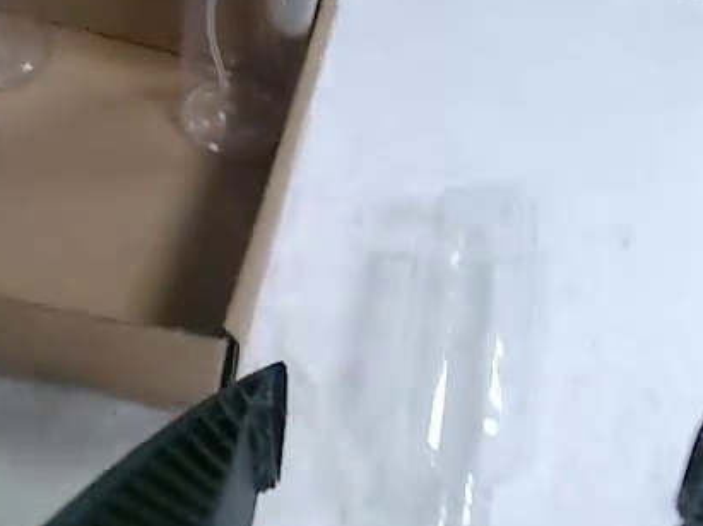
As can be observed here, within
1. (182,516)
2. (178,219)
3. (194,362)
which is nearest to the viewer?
(182,516)

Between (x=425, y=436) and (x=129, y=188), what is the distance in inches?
5.37

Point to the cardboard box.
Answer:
(286, 176)

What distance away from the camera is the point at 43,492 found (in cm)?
21.3

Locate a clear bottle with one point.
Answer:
[447, 356]

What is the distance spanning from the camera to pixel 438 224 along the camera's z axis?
30.0cm

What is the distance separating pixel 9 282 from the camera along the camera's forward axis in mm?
247

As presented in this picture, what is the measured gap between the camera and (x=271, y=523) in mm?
220

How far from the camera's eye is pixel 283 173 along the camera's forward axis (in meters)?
0.228

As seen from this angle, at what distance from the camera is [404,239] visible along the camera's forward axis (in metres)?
0.291

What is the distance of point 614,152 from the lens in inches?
13.64

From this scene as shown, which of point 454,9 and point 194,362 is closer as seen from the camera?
point 194,362

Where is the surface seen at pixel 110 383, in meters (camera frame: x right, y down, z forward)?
(-0.069, 0.034, 0.220)

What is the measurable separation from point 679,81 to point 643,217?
102mm

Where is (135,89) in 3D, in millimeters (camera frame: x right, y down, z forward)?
(-85, -68, 307)

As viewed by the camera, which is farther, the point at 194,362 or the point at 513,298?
the point at 513,298

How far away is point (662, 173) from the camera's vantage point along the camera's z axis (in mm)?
345

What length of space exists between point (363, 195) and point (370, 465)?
0.360ft

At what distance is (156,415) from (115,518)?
0.143 meters
